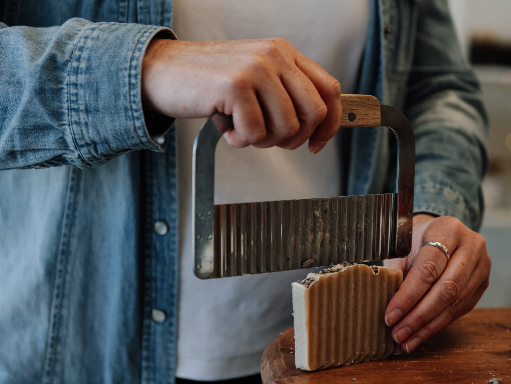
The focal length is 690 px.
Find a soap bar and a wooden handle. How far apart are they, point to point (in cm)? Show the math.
Soap bar: at (344, 316), depth ≈ 54.8 cm
Wooden handle: at (360, 111), depth ≈ 51.5 cm
Difference across the image ≈ 15.8 cm
Depth difference = 54.8 - 51.5 = 3.3 cm
Distance = √(difference across the image² + depth difference²) = √(15.8² + 3.3²) = 16.1 cm
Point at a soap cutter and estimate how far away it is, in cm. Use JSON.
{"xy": [302, 217], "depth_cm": 52.1}
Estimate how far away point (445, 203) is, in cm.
65.0
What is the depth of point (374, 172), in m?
0.703
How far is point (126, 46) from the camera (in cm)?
46.4
